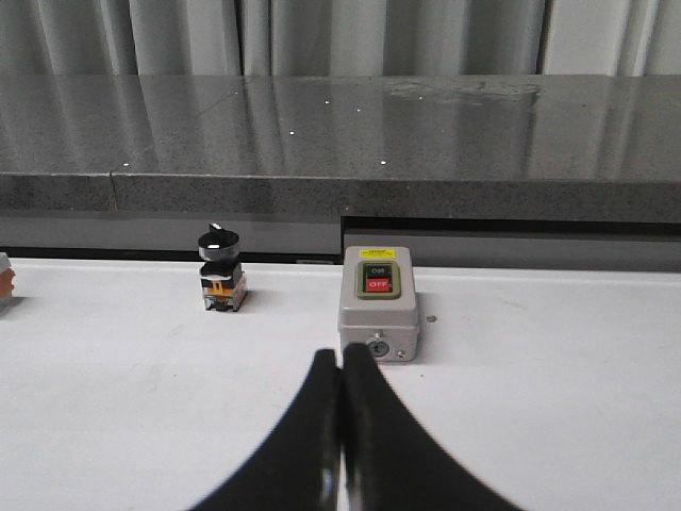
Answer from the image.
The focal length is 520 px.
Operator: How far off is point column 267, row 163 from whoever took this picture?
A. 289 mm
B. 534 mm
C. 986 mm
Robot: B.
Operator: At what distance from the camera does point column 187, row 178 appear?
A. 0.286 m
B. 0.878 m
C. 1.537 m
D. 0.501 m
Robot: D.
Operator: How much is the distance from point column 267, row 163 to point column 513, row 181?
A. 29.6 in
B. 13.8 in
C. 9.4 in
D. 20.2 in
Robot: C.
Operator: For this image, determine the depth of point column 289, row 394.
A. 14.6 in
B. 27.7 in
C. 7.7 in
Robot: A.
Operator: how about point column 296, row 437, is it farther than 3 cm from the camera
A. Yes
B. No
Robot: A.
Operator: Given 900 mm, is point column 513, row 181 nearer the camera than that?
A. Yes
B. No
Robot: A.
